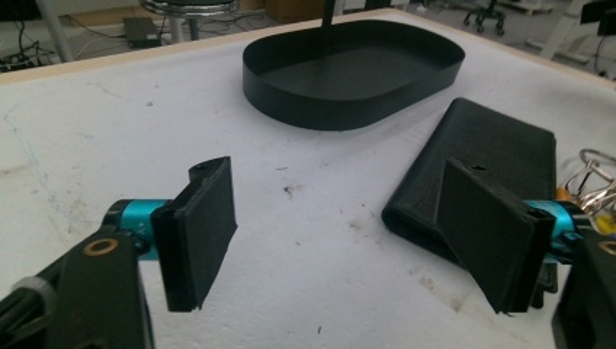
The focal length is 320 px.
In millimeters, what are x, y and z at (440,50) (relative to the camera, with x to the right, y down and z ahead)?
(180, -168, 425)

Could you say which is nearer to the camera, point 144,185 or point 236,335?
point 236,335

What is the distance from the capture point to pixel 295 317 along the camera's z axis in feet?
0.493

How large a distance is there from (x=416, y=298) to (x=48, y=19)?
1749 mm

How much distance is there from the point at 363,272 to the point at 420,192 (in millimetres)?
66

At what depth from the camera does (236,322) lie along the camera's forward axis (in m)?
0.146

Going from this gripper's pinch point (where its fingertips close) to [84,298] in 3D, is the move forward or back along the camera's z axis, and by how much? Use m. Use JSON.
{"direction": "back", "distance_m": 0.062}

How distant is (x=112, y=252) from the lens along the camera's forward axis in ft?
0.207

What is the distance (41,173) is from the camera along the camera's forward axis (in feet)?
0.659

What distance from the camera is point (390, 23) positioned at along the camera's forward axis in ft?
1.460

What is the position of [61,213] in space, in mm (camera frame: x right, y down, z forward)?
(-142, 22, 180)

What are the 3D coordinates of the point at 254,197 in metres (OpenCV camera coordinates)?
(-0.035, 0.015, 0.206)

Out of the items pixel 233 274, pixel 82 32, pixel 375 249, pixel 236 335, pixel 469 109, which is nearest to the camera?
pixel 236 335

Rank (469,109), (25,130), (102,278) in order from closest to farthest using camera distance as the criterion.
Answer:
(102,278) → (25,130) → (469,109)

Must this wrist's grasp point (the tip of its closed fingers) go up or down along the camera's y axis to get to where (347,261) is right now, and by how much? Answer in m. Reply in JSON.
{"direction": "down", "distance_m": 0.041}

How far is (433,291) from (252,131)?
0.176 meters

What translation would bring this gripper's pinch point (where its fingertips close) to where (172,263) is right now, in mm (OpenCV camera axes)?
(-41, 13, -41)

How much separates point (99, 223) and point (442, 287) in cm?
19.5

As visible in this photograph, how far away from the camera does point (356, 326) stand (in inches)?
5.92

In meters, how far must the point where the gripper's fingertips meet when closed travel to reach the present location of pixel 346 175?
0.121

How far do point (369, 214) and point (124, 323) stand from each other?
17.3 cm

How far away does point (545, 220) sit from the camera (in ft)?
0.224

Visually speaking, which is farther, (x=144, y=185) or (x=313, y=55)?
(x=313, y=55)

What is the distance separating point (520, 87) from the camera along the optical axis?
15.63 inches

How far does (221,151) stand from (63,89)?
169mm

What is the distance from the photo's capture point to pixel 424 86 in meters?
0.323

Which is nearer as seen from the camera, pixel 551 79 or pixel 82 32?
pixel 551 79
